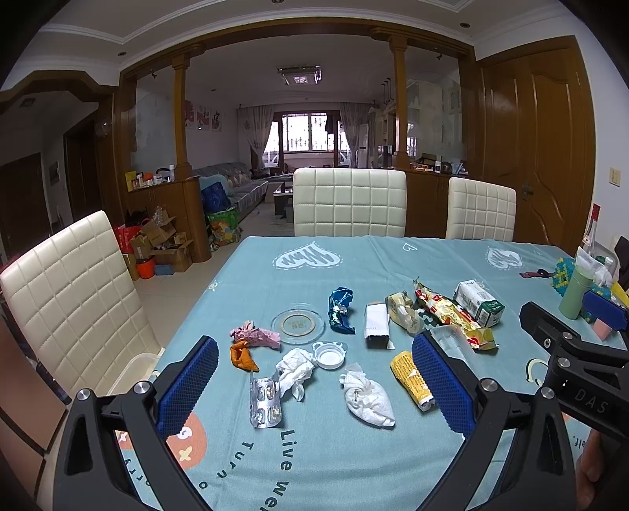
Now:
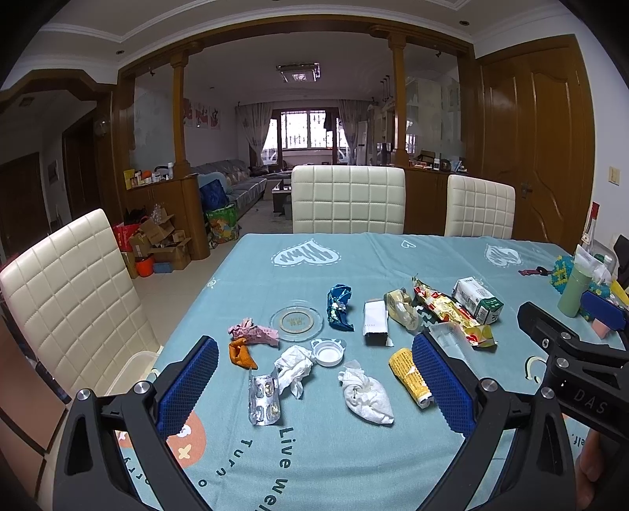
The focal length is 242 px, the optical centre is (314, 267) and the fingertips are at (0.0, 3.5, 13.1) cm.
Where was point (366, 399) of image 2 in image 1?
[367, 402]
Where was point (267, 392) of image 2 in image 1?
[268, 394]
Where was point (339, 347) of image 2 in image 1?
[340, 350]
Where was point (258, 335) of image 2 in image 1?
[259, 338]
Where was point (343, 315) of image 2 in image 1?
[345, 318]
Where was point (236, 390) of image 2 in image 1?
[236, 392]
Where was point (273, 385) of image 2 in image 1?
[274, 387]
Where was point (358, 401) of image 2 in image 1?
[359, 403]
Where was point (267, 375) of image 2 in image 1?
[269, 377]
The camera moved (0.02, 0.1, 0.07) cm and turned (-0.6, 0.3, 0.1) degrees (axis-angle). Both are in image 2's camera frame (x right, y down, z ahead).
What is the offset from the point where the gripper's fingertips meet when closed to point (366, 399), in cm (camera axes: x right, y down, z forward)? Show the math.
In image 1: (367, 402)
Lens distortion: too large to triangulate
Estimated depth ≈ 23.1 cm
Right of the camera ≈ 5.6 cm
Down from the camera ≈ 14.4 cm
From the fingertips = (right, down, depth) - fingertips = (5.6, 14.4, 23.1) - (0.0, 3.5, 13.1) = (5.6, 10.9, 10.0) cm
Between the fingers? no
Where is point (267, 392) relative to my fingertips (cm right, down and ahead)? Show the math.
In image 1: (268, 394)
Lens distortion: too large to triangulate
Estimated depth ≈ 25.3 cm
Right of the camera ≈ -5.5 cm
Down from the camera ≈ 14.7 cm
From the fingertips = (right, down, depth) - fingertips = (-5.5, 14.7, 25.3) - (0.0, 3.5, 13.1) = (-5.5, 11.2, 12.2) cm
Between the fingers? no
